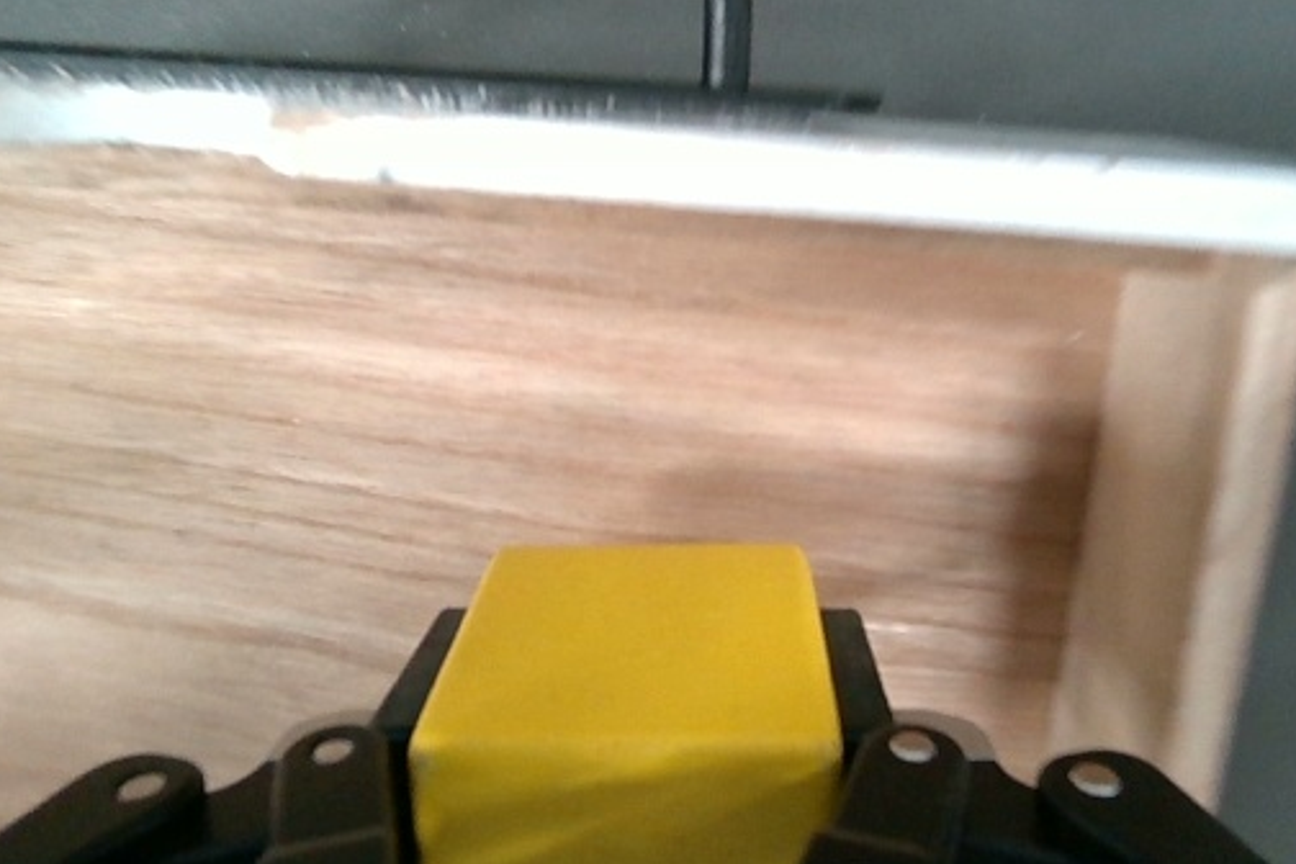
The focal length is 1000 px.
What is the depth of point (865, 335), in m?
0.193
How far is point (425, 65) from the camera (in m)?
0.297
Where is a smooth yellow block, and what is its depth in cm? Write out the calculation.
Pixel: (626, 741)
Edges: (412, 741), (839, 738)
Apparent size = √((839 − 412)² + (741 − 738)²) = 427 px
True size ≈ 4.8 cm
Depth = focal length × true size / apparent size = 1000 × 4.8 / 427 = 11.2 cm
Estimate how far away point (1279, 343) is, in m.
0.137
